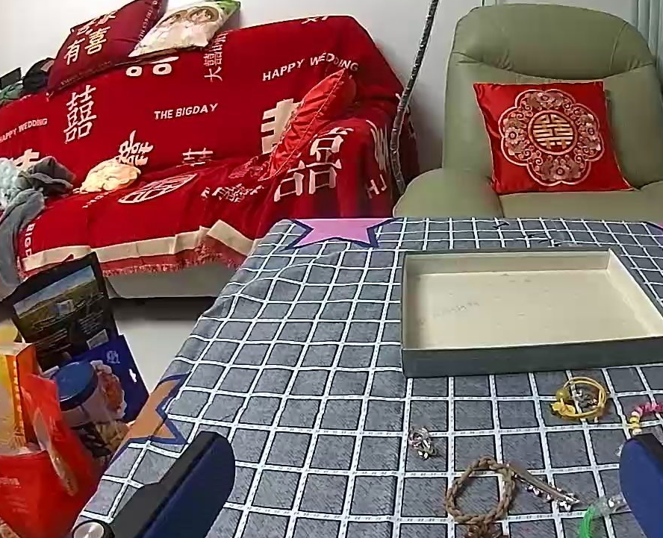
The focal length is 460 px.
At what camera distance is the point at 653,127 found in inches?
46.83

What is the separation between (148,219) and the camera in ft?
4.485

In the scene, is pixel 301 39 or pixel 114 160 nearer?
pixel 301 39

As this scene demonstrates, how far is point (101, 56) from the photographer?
5.836 ft

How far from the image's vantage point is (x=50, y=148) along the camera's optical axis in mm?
2003

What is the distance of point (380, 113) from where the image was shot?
1529mm

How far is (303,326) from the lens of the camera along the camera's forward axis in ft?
1.757

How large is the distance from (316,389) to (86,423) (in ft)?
1.253

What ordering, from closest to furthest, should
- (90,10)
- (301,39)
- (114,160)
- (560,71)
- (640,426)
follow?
(640,426) → (560,71) → (301,39) → (114,160) → (90,10)

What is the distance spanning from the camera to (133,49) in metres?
1.756

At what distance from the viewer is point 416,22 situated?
172.1 centimetres

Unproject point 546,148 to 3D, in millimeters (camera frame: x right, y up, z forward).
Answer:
(582, 348, 1148)

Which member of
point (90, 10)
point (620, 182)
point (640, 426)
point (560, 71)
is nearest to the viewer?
point (640, 426)

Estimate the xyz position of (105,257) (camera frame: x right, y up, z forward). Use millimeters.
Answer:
(-771, 49, 1431)

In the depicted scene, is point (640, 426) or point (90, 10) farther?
point (90, 10)

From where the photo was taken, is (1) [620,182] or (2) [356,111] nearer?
(1) [620,182]

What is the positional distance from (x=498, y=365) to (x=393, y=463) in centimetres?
14.3

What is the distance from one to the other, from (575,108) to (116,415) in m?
1.357

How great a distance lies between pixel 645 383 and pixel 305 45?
65.97 inches

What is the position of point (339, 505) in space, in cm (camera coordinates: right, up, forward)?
(0.0, -17.7, 31.5)

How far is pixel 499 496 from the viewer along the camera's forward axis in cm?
29.5

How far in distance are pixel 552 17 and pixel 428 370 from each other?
1415 millimetres

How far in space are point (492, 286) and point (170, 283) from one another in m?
1.140
